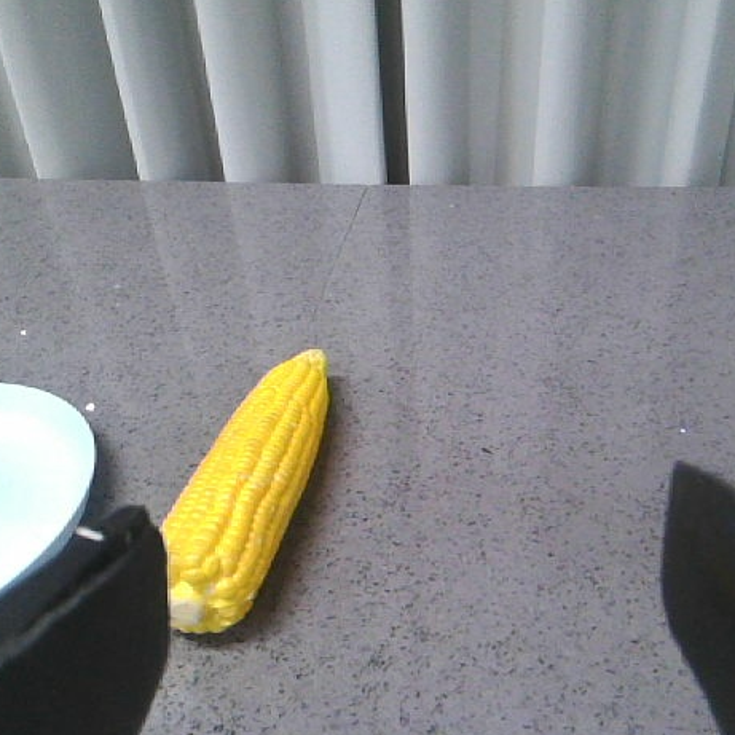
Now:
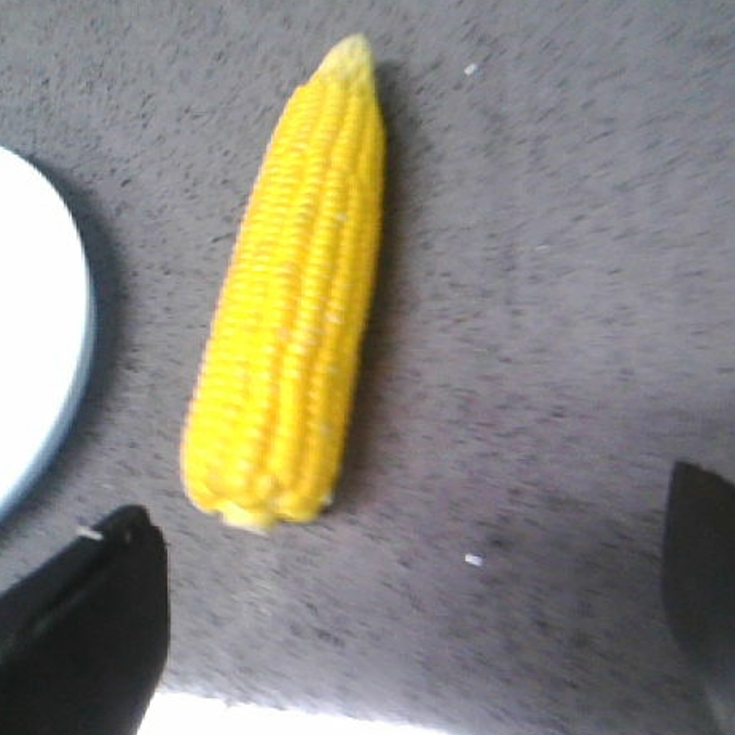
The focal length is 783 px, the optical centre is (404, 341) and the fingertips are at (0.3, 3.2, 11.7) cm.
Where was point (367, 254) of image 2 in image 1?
[307, 455]
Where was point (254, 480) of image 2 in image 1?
[204, 558]
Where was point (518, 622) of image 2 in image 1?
[384, 717]
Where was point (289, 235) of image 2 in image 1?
[257, 426]
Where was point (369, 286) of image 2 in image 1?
[306, 473]
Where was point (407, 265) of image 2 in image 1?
[332, 485]
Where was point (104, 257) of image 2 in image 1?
[102, 472]
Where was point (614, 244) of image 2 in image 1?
[479, 480]
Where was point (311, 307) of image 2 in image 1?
[265, 466]
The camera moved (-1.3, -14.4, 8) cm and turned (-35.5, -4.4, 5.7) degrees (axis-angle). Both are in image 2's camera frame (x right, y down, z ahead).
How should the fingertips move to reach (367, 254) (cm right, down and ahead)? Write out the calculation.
Match in image 1: (307, 455)
Lens distortion: small
With the camera's turn undone = (307, 455) rotated by (35.5, 4.4, -5.7) degrees = (349, -53)
Shift in y = -53 - 254 = -307 px
Pixels from centre = -53 - 341 = -394 px
Depth = (focal length * move down - pixels from centre * move ahead) / shift = (783 * (-14.4) - (-394) * 8) / (-307) = (-11275.2 - (-3152)) / (-307) = -8123.2 / (-307) = 26.5 cm
Right of the camera = (x - centre x) * depth / focal length = (367 - 404) * 26.5 / 783 = -1.3 cm
Down from the camera = (y - centre y) * depth / focal length = (254 - 341) * 26.5 / 783 = -2.9 cm
Offset = (right, down, depth) - fingertips = (-1.3, -2.9, 26.5) - (0.3, 3.2, 11.7) = (-1.6, -6.1, 14.8) cm
Between the fingers? no
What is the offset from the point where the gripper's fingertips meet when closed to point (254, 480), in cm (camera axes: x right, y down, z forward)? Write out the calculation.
Match in image 1: (204, 558)
Lens distortion: small
With the camera's turn undone = (204, 558) rotated by (35.5, 4.4, -5.7) degrees = (263, 73)
Shift in y = 73 - 480 = -407 px
Pixels from centre = 73 - 341 = -268 px
Depth = (focal length * move down - pixels from centre * move ahead) / shift = (783 * (-14.4) - (-268) * 8) / (-407) = (-11275.2 - (-2144)) / (-407) = -9131.2 / (-407) = 22.4 cm
Right of the camera = (x - centre x) * depth / focal length = (254 - 404) * 22.4 / 783 = -4.3 cm
Down from the camera = (y - centre y) * depth / focal length = (480 - 341) * 22.4 / 783 = 4.0 cm
Offset = (right, down, depth) - fingertips = (-4.3, 4.0, 22.4) - (0.3, 3.2, 11.7) = (-4.6, 0.8, 10.7) cm
Between the fingers? no
